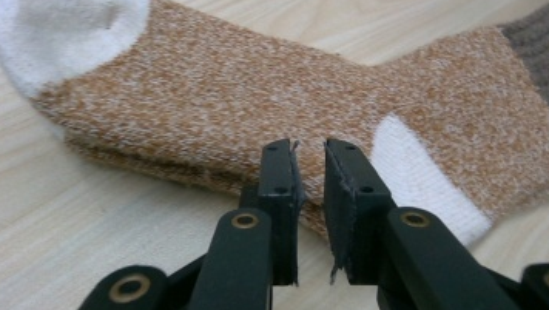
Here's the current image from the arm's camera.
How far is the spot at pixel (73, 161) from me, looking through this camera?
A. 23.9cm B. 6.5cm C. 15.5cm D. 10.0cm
C
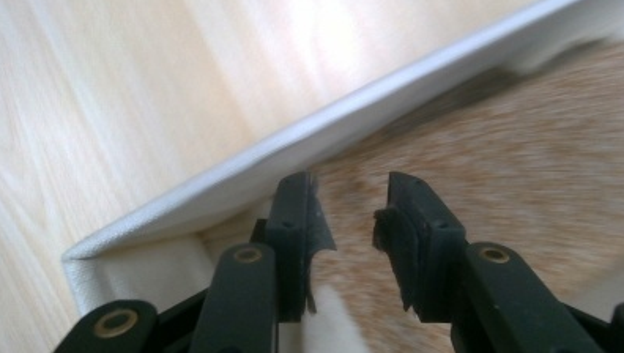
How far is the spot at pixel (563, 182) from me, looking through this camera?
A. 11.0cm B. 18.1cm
B
